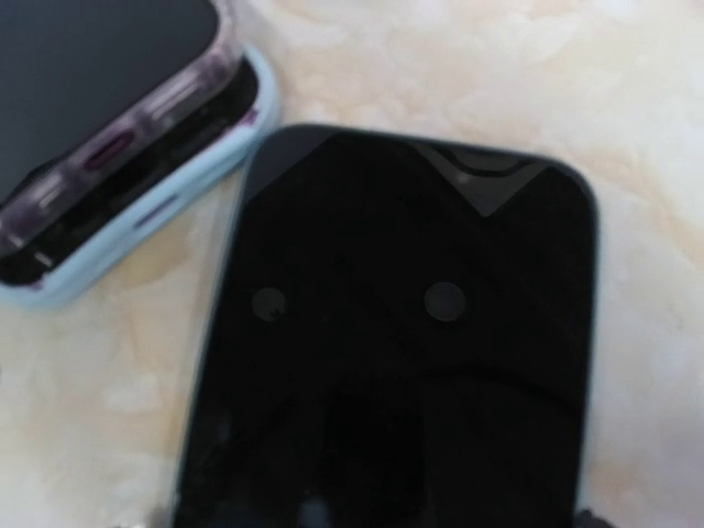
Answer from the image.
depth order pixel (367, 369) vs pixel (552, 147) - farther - Pixel (552, 147)
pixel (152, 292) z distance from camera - 4 in
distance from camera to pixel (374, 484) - 4 in
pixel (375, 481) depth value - 4 in
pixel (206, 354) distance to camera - 4 in
